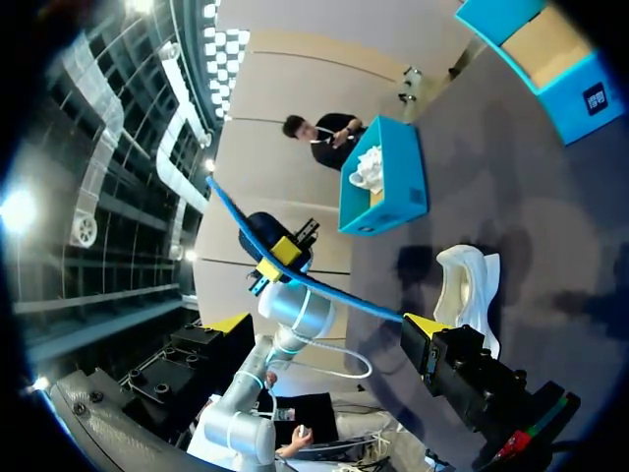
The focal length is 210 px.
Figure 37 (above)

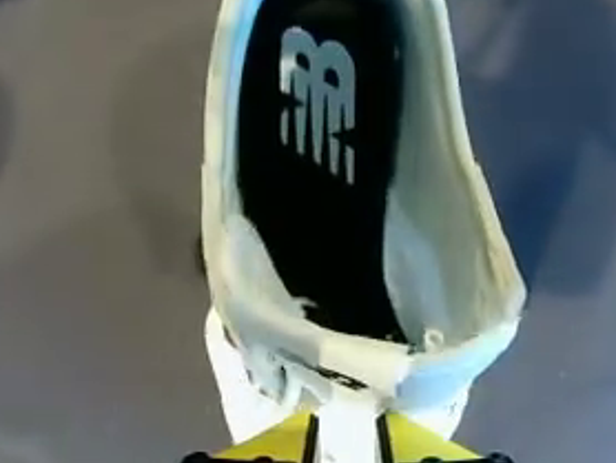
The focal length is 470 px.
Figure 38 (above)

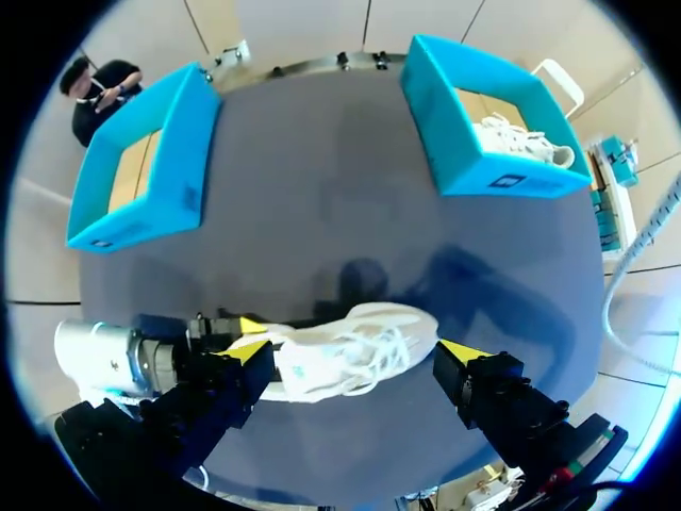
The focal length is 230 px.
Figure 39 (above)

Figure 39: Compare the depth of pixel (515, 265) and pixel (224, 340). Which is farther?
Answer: pixel (515, 265)
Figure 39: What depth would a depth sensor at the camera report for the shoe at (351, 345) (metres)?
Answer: 0.23 metres
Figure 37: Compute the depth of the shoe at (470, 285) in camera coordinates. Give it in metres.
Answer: 0.27 metres
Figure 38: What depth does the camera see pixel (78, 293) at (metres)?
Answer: 0.22 metres
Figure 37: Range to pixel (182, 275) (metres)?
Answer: 4.98 metres
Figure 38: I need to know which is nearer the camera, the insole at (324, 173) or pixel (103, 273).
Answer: the insole at (324, 173)
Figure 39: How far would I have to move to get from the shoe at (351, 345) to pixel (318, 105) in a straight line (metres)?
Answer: 0.41 metres
